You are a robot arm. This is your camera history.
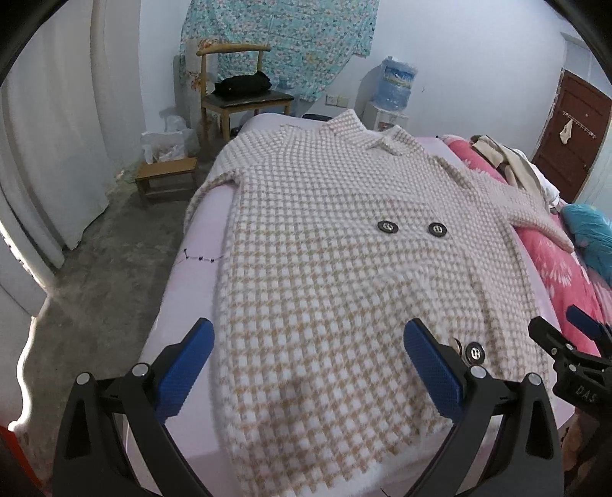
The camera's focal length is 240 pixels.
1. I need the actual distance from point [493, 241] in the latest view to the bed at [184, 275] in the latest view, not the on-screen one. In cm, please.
Looks like 43.9 cm.
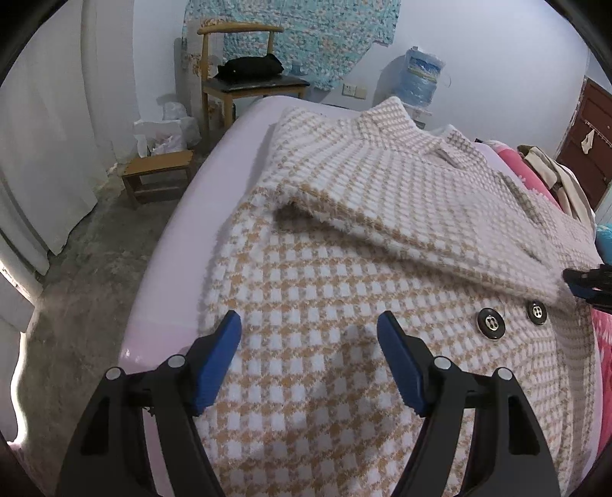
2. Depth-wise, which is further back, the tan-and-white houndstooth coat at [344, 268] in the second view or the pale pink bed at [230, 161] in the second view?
The farther one is the pale pink bed.
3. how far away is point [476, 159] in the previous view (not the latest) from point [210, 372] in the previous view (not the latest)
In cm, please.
Around 73.7 cm, point to point.
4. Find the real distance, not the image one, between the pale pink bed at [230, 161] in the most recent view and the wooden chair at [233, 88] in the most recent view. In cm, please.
About 70.7 cm, straight-line.
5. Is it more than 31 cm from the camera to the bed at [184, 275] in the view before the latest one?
no
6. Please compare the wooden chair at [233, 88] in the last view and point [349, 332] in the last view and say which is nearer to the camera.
Closer: point [349, 332] in the last view
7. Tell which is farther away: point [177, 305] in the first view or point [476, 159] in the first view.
I think point [476, 159] in the first view.
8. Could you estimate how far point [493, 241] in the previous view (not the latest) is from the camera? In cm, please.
29.7 cm or so.
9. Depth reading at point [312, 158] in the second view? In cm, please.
Maybe 17.8 cm.
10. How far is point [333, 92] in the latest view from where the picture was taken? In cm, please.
The depth is 125.8 cm.
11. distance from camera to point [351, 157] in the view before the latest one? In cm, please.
Somewhere near 39.0 cm.
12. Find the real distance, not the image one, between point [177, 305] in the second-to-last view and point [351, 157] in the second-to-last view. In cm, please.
It's about 36.1 cm.
